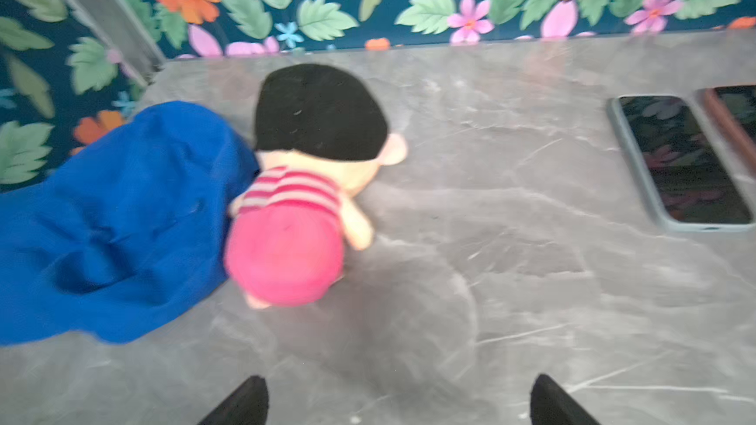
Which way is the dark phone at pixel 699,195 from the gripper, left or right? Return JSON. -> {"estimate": "right"}
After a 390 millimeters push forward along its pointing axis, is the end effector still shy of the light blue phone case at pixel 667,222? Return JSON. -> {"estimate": false}
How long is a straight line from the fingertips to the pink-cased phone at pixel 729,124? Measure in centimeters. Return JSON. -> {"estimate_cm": 40.5}
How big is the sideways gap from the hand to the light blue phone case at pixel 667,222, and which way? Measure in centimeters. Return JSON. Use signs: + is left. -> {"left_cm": -22.8}
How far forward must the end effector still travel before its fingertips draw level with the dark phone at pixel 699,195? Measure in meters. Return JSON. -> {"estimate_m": 0.173}
